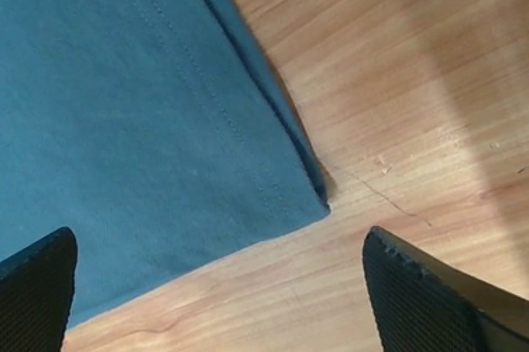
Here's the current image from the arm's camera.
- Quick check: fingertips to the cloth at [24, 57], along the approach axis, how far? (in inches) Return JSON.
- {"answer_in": 3.1}
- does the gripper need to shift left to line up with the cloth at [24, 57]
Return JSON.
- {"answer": true}
